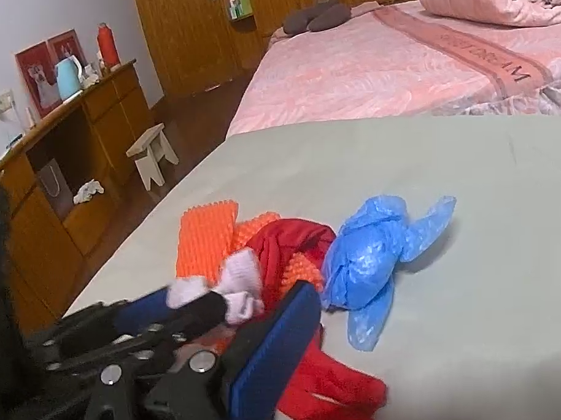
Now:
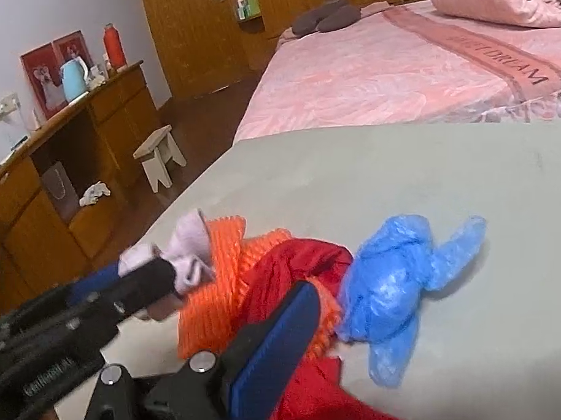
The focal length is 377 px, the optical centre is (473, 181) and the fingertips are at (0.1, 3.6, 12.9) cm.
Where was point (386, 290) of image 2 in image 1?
[363, 259]
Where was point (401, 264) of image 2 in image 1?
[378, 237]
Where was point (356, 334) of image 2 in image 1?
[337, 301]
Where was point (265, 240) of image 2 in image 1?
[256, 222]
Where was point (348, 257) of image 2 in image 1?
[332, 235]
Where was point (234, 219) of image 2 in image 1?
[228, 203]
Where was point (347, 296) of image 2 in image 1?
[329, 267]
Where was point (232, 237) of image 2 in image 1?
[226, 219]
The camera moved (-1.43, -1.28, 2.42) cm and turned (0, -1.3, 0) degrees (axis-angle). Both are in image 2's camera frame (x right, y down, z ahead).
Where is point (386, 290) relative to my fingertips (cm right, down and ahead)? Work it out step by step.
Same point in image 1: (363, 259)
Lens distortion: small
Corrected for the turn = (363, 259) rotated by (0, 1.3, 0) degrees = (372, 259)
Shift in y = 259 - 290 = -31 px
Pixels from centre = 259 - 181 = 78 px
Depth = (focal length * move down - pixels from centre * move ahead) / shift = (377 * (-1.28) - 78 * 2.42) / (-31) = (-482.56 - 188.76) / (-31) = -671.32 / (-31) = 21.7 cm
Right of the camera ~ -5.2 cm
Down from the camera ~ 6.6 cm
From the fingertips = (right, down, depth) - fingertips = (-5.2, 6.6, 21.7) - (0.1, 3.6, 12.9) = (-5.3, 3.0, 8.8) cm
Between the fingers? no
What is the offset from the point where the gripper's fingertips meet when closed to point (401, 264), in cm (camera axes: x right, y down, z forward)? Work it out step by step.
Same point in image 1: (378, 237)
Lens distortion: small
Corrected for the turn = (378, 237) rotated by (0, 1.3, 0) degrees = (387, 237)
Shift in y = 237 - 264 = -27 px
Pixels from centre = 237 - 181 = 56 px
Depth = (focal length * move down - pixels from centre * move ahead) / shift = (377 * (-1.28) - 56 * 2.42) / (-27) = (-482.56 - 135.52) / (-27) = -618.08 / (-27) = 22.9 cm
Right of the camera ~ -4.5 cm
Down from the camera ~ 5.2 cm
From the fingertips = (right, down, depth) - fingertips = (-4.5, 5.2, 22.9) - (0.1, 3.6, 12.9) = (-4.6, 1.6, 10.0) cm
Between the fingers? no
